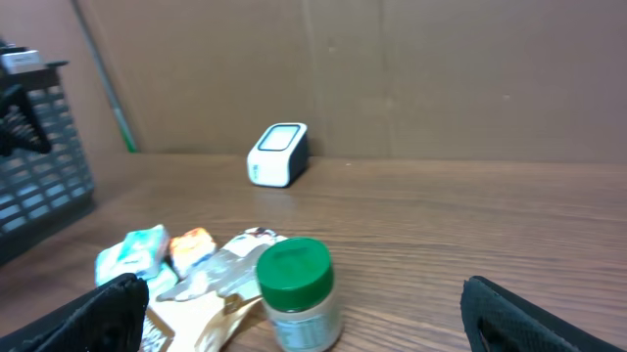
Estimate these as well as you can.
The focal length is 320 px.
Question: In the left-right direction, how far is the small container at (295, 267) from the fingers?
Answer: 14 mm left, roughly.

Question: What's the range from the camera to the small container at (295, 267)?
Answer: Roughly 266 mm.

